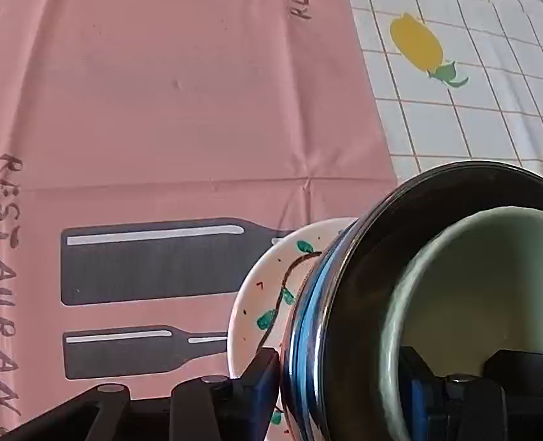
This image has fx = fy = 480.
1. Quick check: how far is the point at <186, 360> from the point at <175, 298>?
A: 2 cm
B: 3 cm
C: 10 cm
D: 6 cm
B
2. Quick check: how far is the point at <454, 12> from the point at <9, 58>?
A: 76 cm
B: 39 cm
B
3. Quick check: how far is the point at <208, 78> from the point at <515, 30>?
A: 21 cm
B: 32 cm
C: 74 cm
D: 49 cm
B
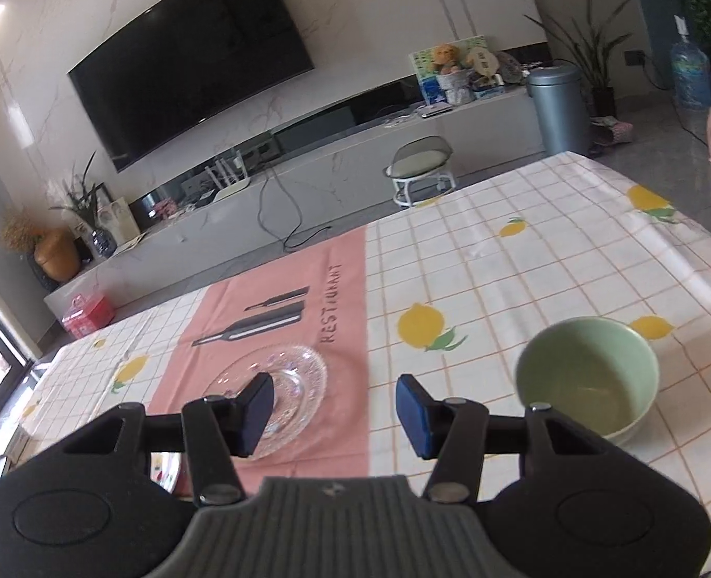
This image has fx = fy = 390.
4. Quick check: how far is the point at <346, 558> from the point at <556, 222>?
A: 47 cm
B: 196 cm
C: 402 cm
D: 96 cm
A
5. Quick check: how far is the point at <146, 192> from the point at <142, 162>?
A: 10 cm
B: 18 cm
B
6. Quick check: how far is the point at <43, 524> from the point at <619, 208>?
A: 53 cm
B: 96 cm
A
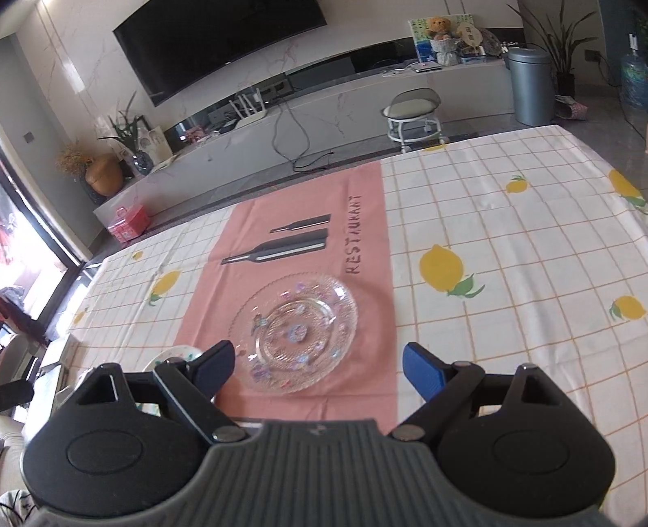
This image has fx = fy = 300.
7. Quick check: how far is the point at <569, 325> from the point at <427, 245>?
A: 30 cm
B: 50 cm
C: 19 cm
C
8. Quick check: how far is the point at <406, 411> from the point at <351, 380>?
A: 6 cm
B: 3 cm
A
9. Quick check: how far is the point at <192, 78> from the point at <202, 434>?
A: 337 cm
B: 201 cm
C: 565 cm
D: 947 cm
B
